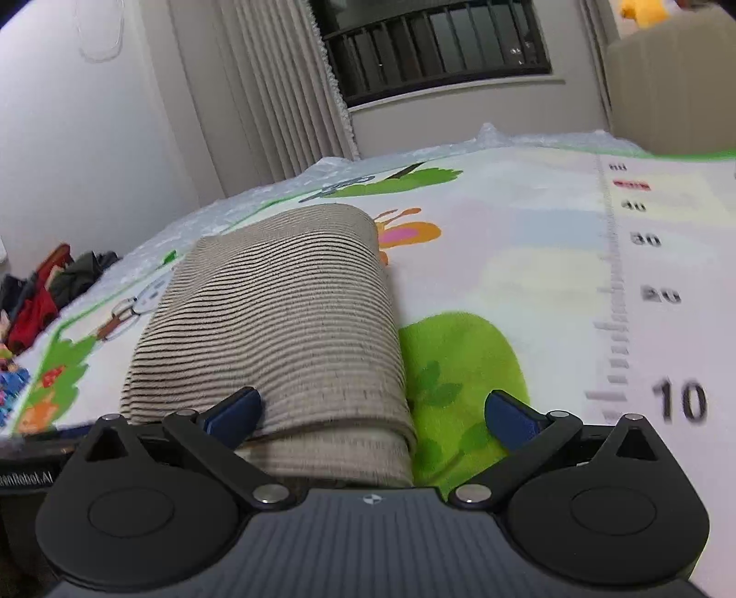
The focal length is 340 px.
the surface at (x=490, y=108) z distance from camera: 1586 millimeters.
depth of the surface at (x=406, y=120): 1802 millimeters.
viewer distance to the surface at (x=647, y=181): 344 millimeters.
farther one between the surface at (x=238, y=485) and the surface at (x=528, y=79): The surface at (x=528, y=79).
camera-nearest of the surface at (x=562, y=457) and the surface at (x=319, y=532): The surface at (x=319, y=532).
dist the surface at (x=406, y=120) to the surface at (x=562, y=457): 2103 millimeters.
